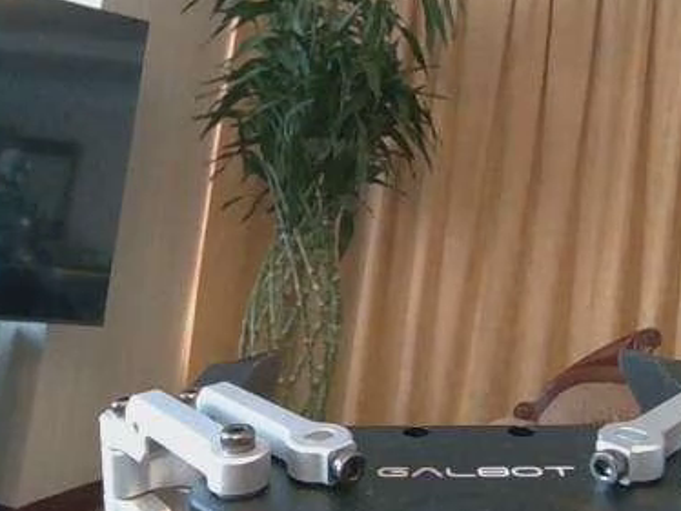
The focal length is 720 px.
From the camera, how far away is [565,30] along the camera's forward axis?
2.56m

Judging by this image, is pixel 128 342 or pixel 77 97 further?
pixel 128 342

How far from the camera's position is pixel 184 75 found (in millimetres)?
2805

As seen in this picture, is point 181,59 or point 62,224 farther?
point 181,59

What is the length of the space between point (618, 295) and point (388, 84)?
1.10m

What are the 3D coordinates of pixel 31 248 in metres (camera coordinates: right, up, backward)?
(-0.877, 0.027, -2.157)

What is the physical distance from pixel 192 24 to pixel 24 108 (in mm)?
877

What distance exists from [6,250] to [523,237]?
5.535 ft

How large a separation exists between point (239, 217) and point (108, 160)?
2.781ft

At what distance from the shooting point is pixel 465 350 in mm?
2708

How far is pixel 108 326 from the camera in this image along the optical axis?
2642 millimetres

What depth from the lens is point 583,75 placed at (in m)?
2.53

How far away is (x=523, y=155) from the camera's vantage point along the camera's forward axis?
2608 millimetres

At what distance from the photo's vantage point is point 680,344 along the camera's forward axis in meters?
2.36

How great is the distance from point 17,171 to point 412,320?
4.609 feet

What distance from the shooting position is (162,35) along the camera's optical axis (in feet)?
8.75

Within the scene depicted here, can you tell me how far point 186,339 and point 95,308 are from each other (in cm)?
84.1

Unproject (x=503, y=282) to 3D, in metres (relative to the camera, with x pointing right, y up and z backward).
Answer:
(0.608, -0.100, -2.633)

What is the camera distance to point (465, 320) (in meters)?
2.70

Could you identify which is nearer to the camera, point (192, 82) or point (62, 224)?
point (62, 224)

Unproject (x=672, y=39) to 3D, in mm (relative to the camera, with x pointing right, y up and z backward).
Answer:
(1195, 779, -2414)
